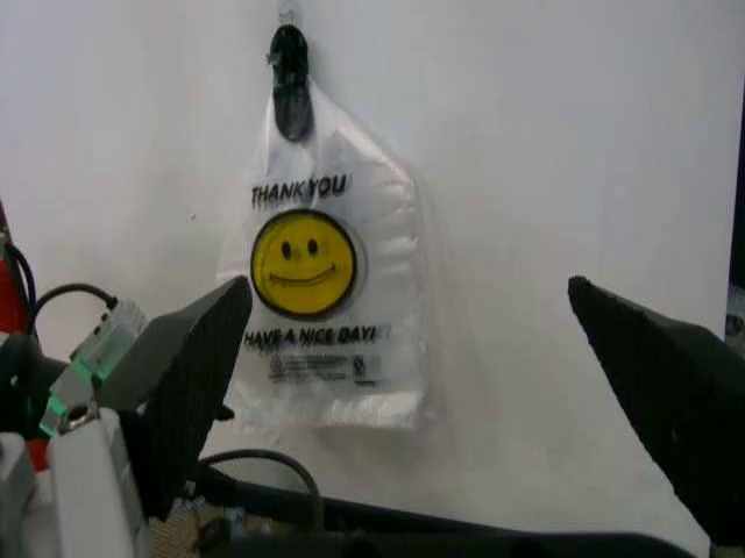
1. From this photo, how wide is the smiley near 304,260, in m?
0.158
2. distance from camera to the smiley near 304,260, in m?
0.535
